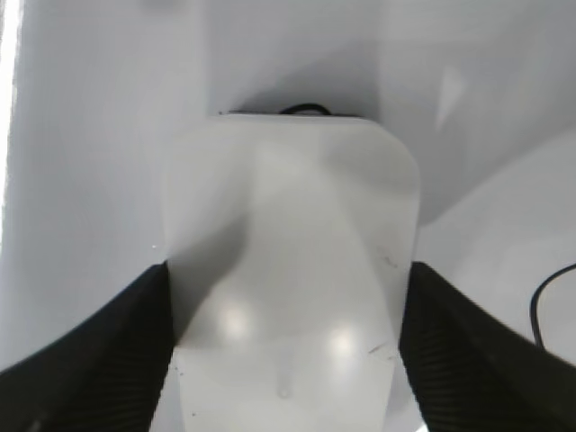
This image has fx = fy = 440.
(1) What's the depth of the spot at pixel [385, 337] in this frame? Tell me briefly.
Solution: Around 0.11 metres.
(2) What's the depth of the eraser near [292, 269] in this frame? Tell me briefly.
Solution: Around 0.11 metres.
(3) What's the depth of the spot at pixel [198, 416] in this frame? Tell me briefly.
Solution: Around 0.12 metres.
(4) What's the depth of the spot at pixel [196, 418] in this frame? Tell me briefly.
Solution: Around 0.12 metres.
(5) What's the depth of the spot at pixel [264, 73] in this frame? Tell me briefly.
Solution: Around 0.13 metres.
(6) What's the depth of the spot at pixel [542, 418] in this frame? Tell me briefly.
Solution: Around 0.06 metres.
